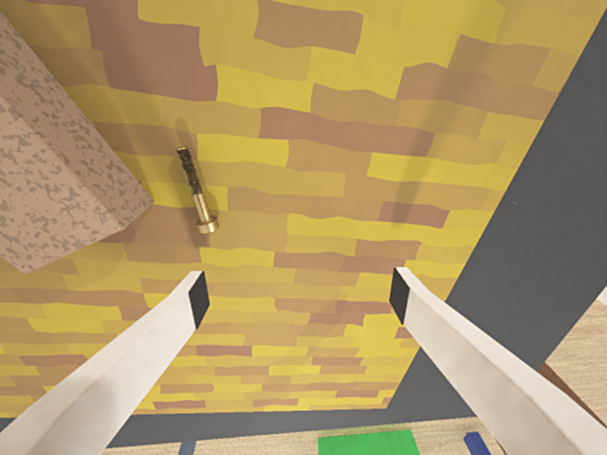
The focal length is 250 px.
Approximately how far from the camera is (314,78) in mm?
112

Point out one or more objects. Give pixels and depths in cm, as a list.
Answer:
- box (53,167): 9.3 cm
- bolt (197,193): 12.6 cm

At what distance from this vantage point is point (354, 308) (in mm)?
187

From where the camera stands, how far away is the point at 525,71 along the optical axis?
11.8 centimetres

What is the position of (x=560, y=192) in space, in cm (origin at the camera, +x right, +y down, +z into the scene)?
(16.0, -2.2, 15.5)

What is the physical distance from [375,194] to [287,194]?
0.050m

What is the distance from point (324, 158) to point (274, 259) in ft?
0.230

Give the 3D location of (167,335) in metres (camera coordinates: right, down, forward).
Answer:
(-0.058, 0.046, 0.106)

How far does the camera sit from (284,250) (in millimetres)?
157

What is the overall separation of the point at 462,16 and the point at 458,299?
0.180 metres

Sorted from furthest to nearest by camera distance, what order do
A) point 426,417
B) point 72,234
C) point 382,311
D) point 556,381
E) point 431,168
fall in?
point 556,381 > point 426,417 > point 382,311 > point 431,168 > point 72,234

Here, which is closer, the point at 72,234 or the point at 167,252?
the point at 72,234

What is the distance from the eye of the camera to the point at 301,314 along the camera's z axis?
0.610 feet

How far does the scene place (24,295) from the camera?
157 mm

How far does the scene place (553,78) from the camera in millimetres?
120

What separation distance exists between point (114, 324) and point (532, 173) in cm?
28.9

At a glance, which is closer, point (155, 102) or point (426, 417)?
point (155, 102)

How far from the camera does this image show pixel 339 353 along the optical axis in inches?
8.38
